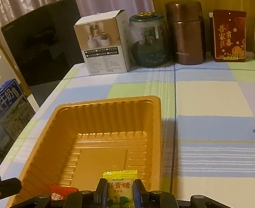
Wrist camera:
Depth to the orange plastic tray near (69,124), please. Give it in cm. 38.9
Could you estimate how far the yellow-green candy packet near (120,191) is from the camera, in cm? 12.4
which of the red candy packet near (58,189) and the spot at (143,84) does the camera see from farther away spot at (143,84)
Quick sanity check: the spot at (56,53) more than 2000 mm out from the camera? No.
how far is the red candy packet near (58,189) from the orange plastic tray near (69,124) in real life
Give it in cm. 15.2
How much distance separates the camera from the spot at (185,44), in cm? 54.2
